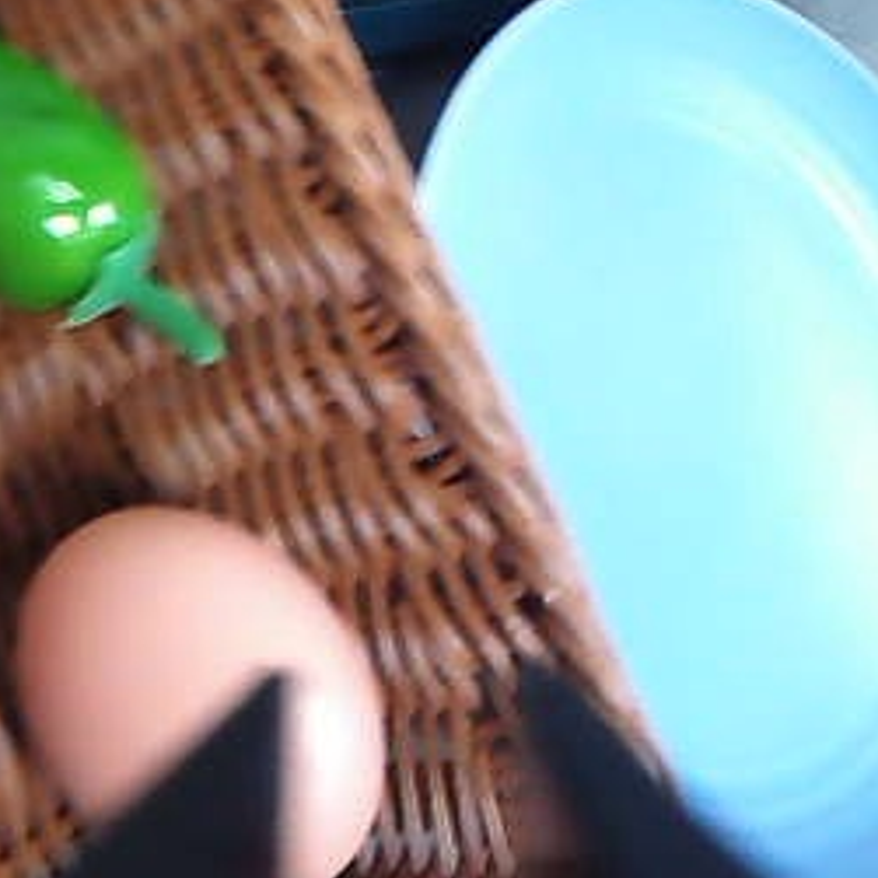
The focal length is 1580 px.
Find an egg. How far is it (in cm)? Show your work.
Position in the image: (159, 617)
Edges: (21, 613), (382, 764)
Size in pixels = sqrt((382 - 21)**2 + (764 - 613)**2) = 391 px
Actual size ~ 5.5 cm
Depth = focal length * actual size / size in pixels = 1580 * 5.5 / 391 = 22.2 cm
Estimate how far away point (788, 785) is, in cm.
34.5
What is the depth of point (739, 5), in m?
0.373
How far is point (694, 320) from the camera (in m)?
0.365
